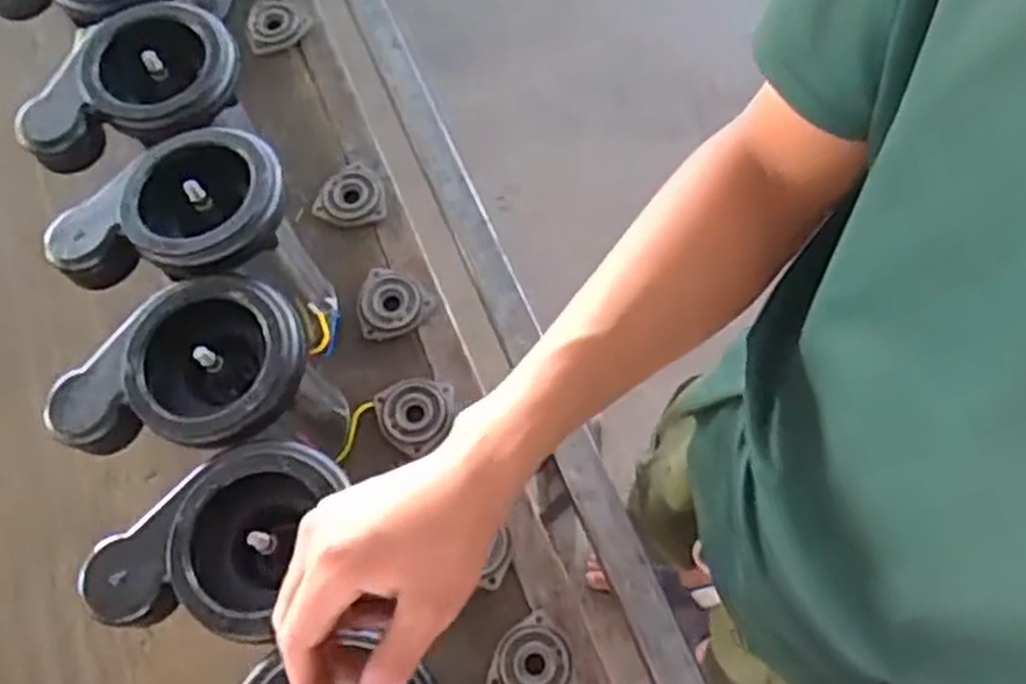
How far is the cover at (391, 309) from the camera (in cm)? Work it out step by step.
Endpoints: (357, 304), (434, 304)
Real span ≈ 7.0 cm
Span in the image = 434 − 357 = 77 px
Focal length ≈ 820 px
Depth = focal length × real span ÷ span in the image = 820 × 7.0 ÷ 77 = 74.5 cm
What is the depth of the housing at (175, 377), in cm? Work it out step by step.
Endpoints: (50, 390), (306, 372)
Real span ≈ 17.5 cm
Span in the image = √((306 − 50)² + (390 − 372)²) = 257 px
Depth = focal length × real span ÷ span in the image = 820 × 17.5 ÷ 257 = 55.8 cm
